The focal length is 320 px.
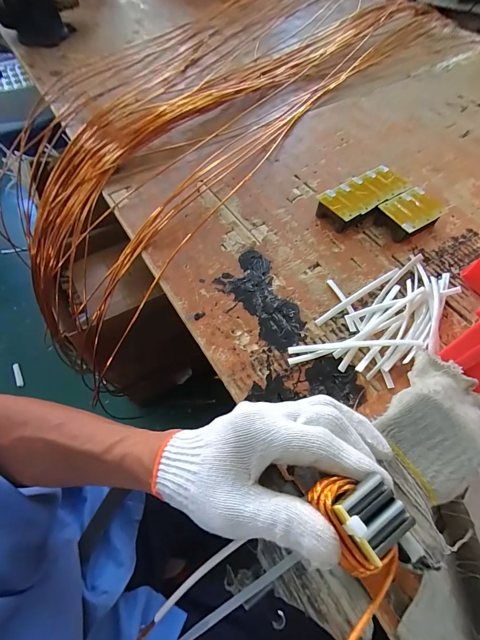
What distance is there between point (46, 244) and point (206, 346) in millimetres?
518

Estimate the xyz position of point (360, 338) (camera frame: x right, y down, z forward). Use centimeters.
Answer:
(15.9, 2.4, 42.2)

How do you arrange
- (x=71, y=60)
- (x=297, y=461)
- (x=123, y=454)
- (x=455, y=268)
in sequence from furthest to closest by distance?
(x=71, y=60), (x=455, y=268), (x=123, y=454), (x=297, y=461)

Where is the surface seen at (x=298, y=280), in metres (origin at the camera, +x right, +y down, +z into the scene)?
(0.089, -0.059, 0.484)

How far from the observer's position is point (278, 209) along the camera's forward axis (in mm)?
563

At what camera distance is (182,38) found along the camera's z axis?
888mm

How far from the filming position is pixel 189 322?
44.8 cm

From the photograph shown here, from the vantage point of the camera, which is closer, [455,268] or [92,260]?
[455,268]

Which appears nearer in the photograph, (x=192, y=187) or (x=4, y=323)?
(x=192, y=187)

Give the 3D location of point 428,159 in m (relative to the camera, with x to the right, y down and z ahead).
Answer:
(0.391, -0.333, 0.660)

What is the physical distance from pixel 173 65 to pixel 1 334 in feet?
4.142

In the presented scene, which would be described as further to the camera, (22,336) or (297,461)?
(22,336)

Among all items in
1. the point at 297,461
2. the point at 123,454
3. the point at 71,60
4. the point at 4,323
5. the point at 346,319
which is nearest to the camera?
the point at 297,461

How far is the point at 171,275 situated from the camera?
485 mm

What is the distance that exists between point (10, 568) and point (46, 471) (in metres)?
0.080

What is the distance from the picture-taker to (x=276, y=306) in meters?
0.458

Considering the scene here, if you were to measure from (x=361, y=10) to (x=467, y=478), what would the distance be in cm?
137.5

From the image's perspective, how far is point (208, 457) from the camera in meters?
0.218

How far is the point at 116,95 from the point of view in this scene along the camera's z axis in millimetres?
739

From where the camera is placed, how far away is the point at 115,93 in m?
0.728

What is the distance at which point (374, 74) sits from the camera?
2.771 feet

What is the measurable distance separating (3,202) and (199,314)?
3.906ft

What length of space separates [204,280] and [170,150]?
0.307m
